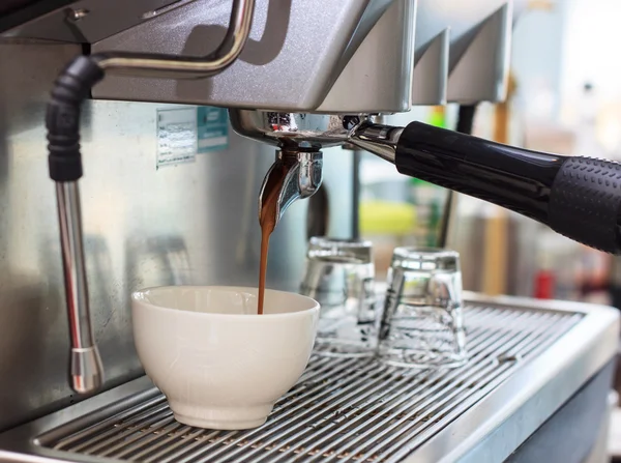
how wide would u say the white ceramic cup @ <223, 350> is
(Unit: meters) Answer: 0.089 meters
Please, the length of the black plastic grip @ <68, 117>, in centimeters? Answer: 5.5 centimeters
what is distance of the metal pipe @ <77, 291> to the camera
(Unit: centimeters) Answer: 68.0 centimeters
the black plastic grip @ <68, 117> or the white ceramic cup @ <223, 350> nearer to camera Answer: the black plastic grip
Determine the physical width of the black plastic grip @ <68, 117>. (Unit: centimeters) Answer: 1.4 centimeters
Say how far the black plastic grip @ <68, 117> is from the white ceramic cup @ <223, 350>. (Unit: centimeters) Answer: 16.7 centimeters
